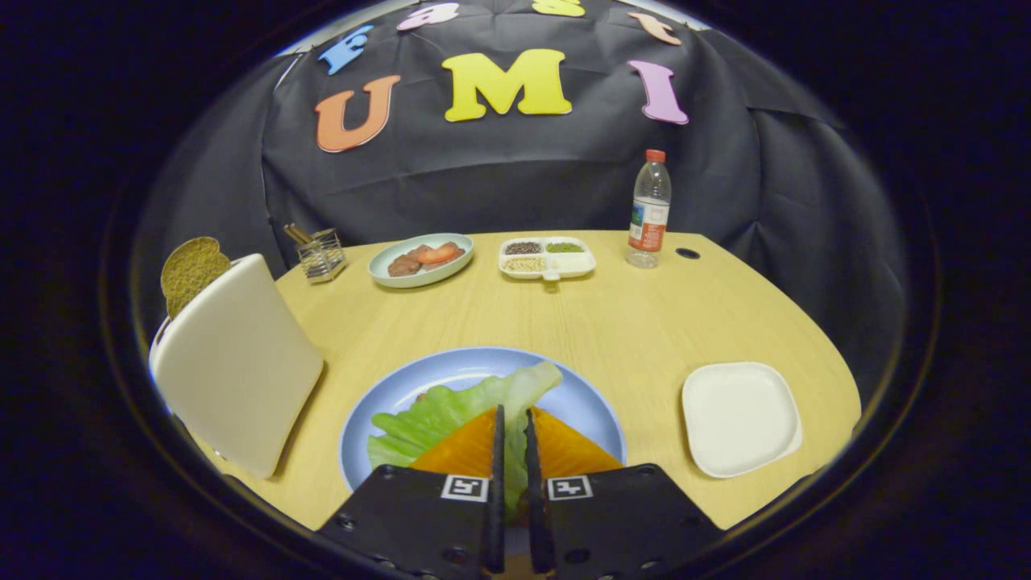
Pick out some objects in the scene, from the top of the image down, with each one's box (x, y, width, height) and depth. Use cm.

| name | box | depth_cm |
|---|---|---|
| plastic bottle | [626, 149, 46, 119] | 35.6 |
| metal wire basket | [296, 229, 50, 55] | 40.1 |
| light green plate | [368, 233, 106, 55] | 44.2 |
| white divided tray | [499, 236, 97, 45] | 41.8 |
| tomato slice | [416, 245, 41, 18] | 46.3 |
| cooked meat | [387, 255, 34, 22] | 45.2 |
| blue plate | [340, 347, 286, 144] | 18.5 |

